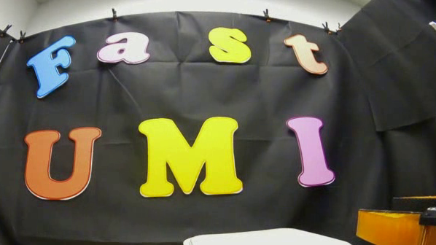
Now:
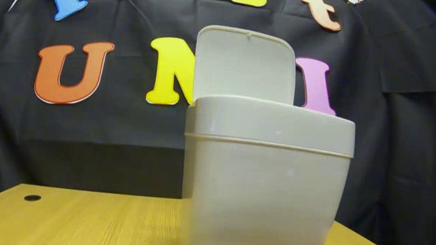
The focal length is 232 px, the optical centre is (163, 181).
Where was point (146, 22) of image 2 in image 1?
[130, 99]
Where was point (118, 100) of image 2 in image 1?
[111, 194]
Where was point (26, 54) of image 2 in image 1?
[12, 138]
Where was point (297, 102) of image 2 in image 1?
[294, 172]
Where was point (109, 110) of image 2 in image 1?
[103, 206]
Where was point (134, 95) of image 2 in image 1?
[127, 188]
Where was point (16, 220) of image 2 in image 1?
out of view
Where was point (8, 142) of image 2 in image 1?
[5, 235]
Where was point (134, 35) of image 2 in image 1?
[120, 116]
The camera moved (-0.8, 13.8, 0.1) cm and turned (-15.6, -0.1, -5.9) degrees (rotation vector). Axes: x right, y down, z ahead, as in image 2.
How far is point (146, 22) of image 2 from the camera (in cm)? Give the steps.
In image 1: (130, 99)
Lens distortion: too large to triangulate
Depth by eye ≈ 68.6 cm
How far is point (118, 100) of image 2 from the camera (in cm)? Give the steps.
In image 1: (111, 194)
Lens distortion: too large to triangulate
Depth by eye ≈ 73.3 cm
